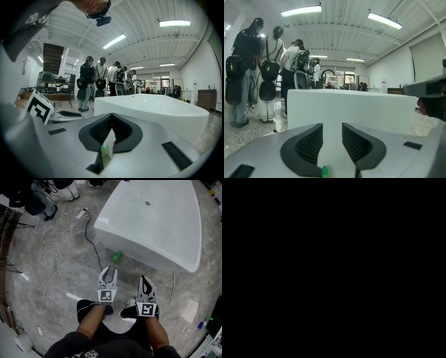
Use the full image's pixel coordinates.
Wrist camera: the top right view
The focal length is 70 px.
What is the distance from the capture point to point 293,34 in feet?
8.219

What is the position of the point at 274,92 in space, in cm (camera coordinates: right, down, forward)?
(-87.7, 5.3, 86.3)

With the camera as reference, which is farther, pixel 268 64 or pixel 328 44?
pixel 328 44

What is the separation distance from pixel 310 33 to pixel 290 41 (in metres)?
1.324

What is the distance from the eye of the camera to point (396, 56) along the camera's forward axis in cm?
282.3

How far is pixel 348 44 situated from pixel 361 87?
9.384ft

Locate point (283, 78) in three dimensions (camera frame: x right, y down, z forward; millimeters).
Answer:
(-917, -177, 1118)

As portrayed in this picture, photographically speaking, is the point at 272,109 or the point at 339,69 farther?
the point at 339,69

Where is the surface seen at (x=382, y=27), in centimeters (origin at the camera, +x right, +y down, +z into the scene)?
(175.4, -223.8, 190.4)

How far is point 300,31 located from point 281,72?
2.553 metres

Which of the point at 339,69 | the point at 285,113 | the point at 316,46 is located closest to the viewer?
the point at 285,113

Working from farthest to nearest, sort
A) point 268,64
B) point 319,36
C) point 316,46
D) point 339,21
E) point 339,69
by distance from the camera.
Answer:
point 339,69
point 316,46
point 319,36
point 339,21
point 268,64

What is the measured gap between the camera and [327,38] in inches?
118.19

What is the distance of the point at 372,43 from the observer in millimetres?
3042

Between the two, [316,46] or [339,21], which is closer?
[339,21]

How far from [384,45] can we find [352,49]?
1.728m

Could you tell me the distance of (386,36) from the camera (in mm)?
2218

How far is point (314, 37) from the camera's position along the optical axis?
2.870m

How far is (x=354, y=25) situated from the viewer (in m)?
2.108

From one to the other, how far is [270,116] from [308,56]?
1233mm

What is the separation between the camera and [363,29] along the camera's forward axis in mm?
2170

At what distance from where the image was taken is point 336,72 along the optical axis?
540.3 centimetres

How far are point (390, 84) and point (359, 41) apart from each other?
2720mm
